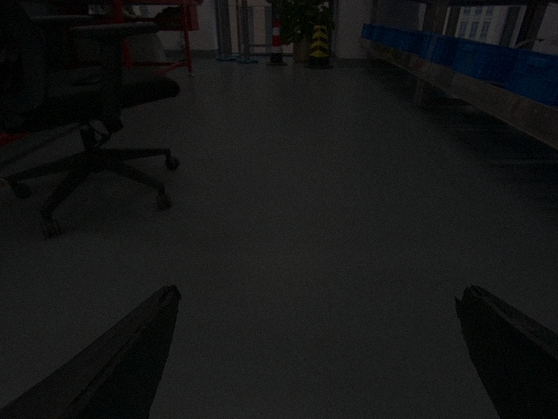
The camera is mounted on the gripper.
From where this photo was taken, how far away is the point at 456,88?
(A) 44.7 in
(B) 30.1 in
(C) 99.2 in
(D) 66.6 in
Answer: D
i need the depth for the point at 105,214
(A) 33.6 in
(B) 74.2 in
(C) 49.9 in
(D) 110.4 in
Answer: C
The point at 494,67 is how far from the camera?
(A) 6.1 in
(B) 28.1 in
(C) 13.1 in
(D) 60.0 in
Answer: D
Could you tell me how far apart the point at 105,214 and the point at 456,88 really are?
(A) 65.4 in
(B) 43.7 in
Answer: A
